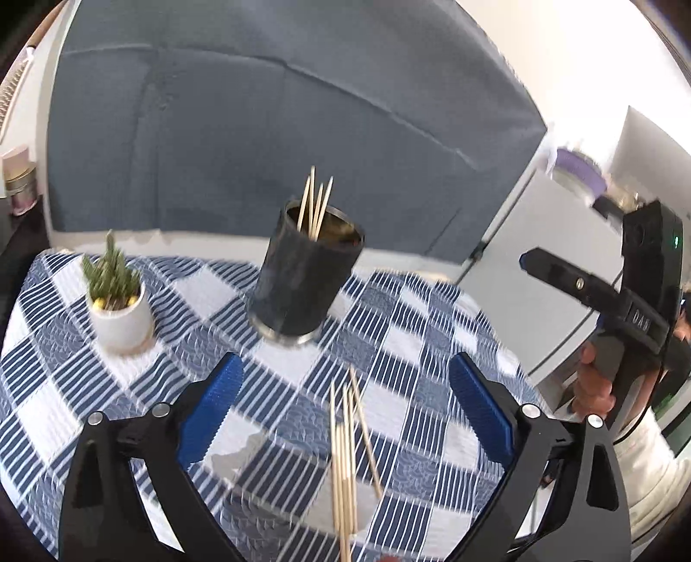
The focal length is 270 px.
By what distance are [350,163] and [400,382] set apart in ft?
1.246

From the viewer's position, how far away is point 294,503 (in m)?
0.189

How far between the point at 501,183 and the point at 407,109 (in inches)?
18.00

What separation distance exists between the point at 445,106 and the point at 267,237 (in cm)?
44.9

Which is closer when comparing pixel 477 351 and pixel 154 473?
pixel 154 473

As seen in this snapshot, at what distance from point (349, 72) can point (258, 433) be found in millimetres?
498

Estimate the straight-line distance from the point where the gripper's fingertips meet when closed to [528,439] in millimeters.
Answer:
95

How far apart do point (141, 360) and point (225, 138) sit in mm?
318

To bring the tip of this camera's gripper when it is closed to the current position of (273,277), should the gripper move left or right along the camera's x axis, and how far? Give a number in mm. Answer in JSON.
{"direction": "left", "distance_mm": 80}

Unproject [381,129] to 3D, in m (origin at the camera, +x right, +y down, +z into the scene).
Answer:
(0.066, -0.272, 0.417)

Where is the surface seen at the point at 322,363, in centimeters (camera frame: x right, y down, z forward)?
(-2.9, 11.0, 34.6)

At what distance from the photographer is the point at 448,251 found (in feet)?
2.635

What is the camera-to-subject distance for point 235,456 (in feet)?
0.670

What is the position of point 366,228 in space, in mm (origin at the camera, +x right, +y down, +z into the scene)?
(49, -119, 585)

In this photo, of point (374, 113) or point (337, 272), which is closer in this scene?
point (337, 272)

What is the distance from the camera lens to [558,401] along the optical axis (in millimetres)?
1692

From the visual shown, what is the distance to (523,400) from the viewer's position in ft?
1.519

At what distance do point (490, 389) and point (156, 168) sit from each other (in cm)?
45.2

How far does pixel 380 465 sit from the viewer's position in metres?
0.259

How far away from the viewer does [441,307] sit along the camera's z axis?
59.6cm

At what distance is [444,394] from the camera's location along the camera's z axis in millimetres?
391

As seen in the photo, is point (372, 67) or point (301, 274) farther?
point (372, 67)

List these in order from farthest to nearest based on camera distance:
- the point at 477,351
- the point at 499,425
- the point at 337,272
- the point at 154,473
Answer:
1. the point at 477,351
2. the point at 337,272
3. the point at 499,425
4. the point at 154,473

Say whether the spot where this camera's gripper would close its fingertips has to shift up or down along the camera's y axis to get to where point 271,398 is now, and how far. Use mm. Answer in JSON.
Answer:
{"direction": "down", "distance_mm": 97}

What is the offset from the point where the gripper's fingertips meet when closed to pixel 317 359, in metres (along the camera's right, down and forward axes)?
(-0.036, 0.069, 0.217)

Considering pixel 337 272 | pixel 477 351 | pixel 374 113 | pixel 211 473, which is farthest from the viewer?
pixel 477 351

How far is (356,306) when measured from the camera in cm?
47.2
